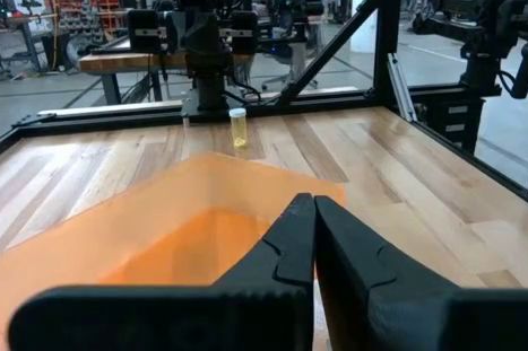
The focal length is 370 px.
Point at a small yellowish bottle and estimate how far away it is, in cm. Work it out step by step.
Pixel: (239, 114)
Endpoints: (237, 108), (239, 147)
Span in pixels = √((239 - 237)² + (147 - 108)²) = 39 px
True span ≈ 6.6 cm
Depth = focal length × true span / span in pixels = 370 × 6.6 / 39 = 62.6 cm
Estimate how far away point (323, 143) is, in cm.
63.4
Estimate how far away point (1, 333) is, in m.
0.245
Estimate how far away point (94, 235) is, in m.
0.339
